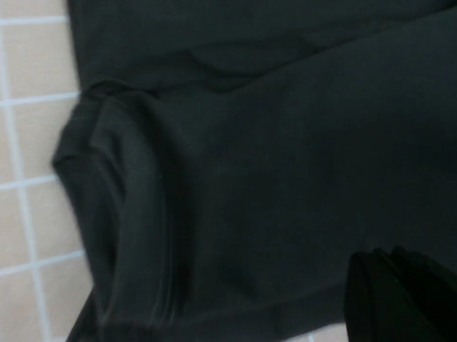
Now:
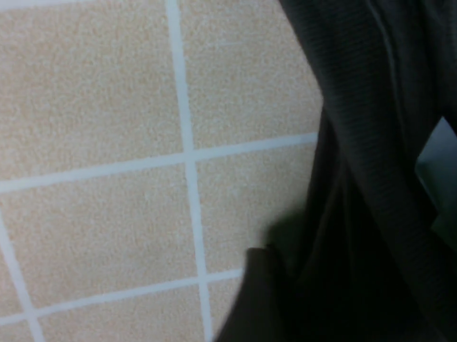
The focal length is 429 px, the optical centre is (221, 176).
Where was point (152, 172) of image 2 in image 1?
[19, 282]
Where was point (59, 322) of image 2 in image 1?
out of view
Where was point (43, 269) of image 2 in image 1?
out of view
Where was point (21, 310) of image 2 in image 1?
out of view
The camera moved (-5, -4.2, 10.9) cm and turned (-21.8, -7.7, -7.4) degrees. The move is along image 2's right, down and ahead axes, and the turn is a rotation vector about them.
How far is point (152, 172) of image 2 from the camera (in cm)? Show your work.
Match in image 1: (19, 282)
Lens distortion: small
With the camera's turn undone = (19, 282) rotated by (21.8, 7.7, 7.4) degrees = (87, 94)
Shift in y = 94 − 172 = -78 px
Pixels from centre = 94 − 176 = -82 px
Depth = (focal length × move down − pixels from centre × move ahead) / shift = (429 × (-4.2) − (-82) × 10.9) / (-78) = (-1801.8 − (-893.8)) / (-78) = -908 / (-78) = 11.6 cm
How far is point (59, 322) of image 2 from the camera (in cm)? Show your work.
Match in image 1: out of view, so can't triangulate
Depth ≈ 12.3 cm
